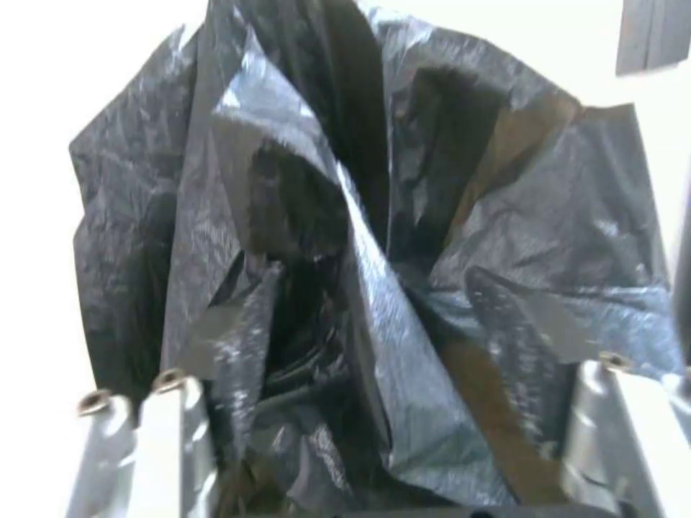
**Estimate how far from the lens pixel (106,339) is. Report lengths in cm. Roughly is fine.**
19 cm

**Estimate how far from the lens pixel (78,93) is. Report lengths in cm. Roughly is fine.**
22 cm

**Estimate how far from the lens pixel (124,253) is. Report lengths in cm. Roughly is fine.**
19 cm

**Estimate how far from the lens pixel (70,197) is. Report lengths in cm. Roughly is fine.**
23 cm

